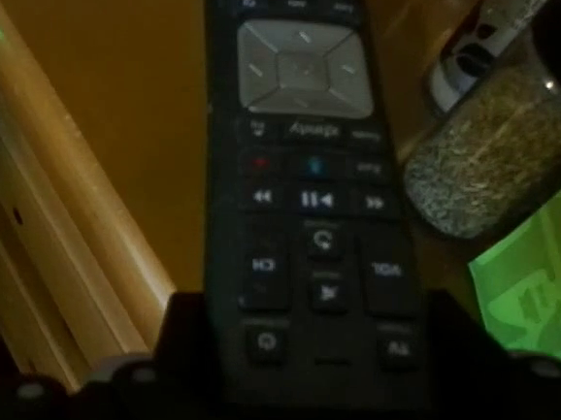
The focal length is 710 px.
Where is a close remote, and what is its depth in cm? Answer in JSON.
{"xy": [311, 257], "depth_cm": 15.3}
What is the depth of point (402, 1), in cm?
32.7
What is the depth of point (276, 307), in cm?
14.6
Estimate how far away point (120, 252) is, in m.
0.250
